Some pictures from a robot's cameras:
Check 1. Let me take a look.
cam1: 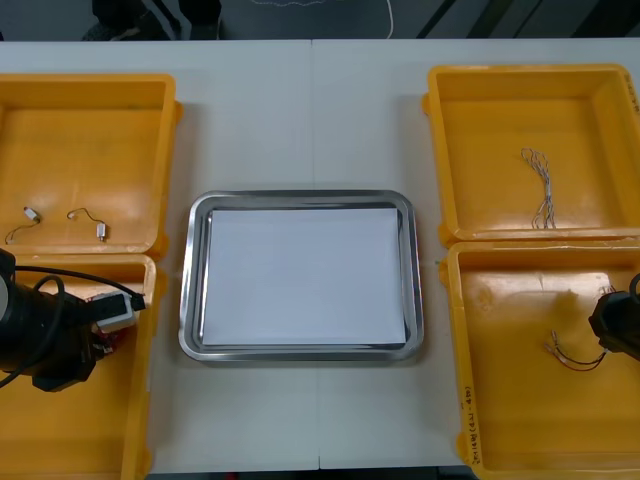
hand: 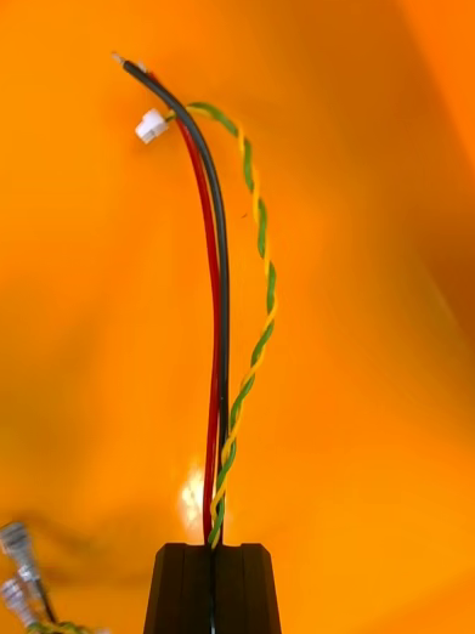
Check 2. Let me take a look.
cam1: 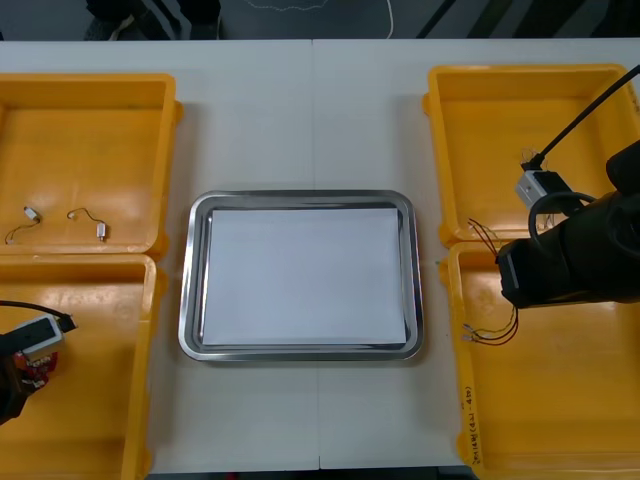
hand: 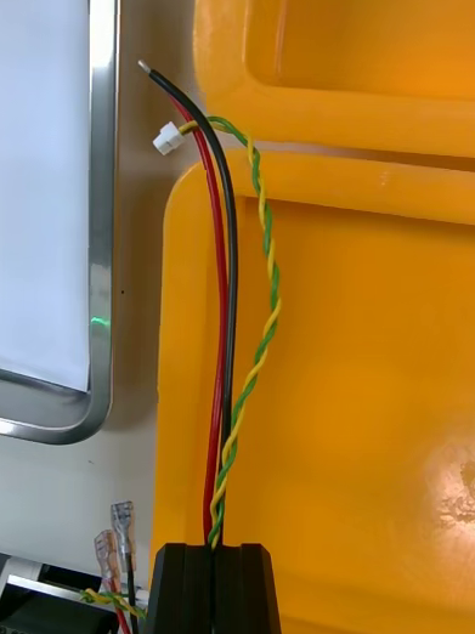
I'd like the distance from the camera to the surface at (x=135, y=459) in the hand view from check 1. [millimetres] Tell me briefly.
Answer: 131 mm.
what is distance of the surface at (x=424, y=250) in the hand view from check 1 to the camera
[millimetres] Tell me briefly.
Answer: That's 118 mm.
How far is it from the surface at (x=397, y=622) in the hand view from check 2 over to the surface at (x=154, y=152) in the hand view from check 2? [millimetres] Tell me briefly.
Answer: 306 mm or so.
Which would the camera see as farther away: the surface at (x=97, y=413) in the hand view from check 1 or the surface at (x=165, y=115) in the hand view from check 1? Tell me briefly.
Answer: The surface at (x=97, y=413) in the hand view from check 1, I'd say.
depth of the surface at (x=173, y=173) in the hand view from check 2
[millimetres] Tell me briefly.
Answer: Around 222 mm.
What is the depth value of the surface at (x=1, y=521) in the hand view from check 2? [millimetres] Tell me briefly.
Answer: It's about 325 mm away.
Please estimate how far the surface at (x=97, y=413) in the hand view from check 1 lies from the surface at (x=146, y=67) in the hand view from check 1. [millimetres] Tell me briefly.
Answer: ~82 mm
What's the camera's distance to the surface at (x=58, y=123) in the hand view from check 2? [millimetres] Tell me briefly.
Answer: Roughly 217 mm from the viewpoint.
